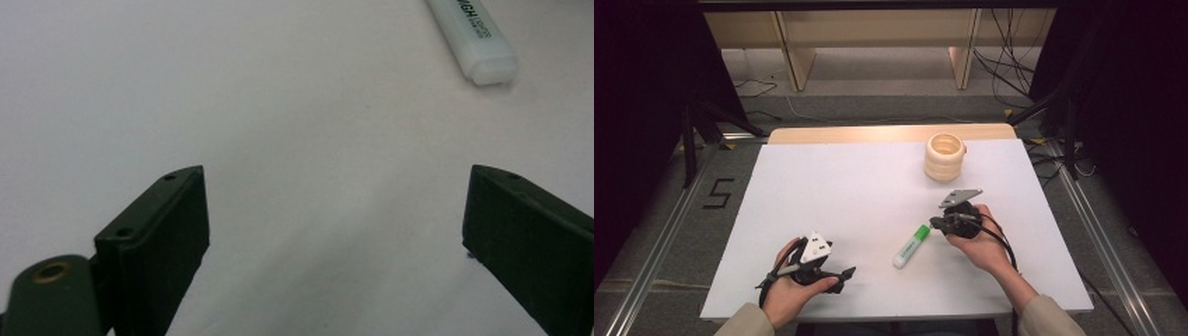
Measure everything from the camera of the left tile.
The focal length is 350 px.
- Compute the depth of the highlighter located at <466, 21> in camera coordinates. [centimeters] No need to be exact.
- 18 cm
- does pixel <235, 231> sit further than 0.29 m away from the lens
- no
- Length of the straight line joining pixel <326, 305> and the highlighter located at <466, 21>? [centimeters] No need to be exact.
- 16 cm
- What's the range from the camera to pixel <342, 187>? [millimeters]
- 152 mm
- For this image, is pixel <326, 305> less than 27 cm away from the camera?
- yes
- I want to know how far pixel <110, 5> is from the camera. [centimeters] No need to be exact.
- 23 cm
